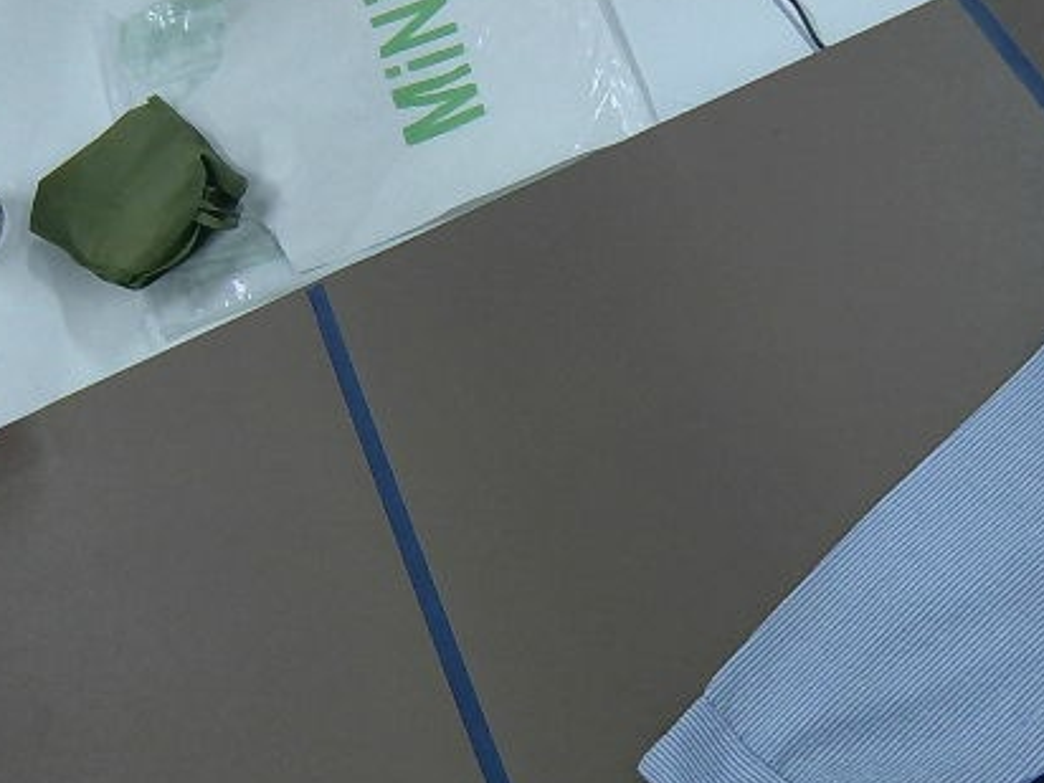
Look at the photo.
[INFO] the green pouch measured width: 11cm
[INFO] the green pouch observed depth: 77cm
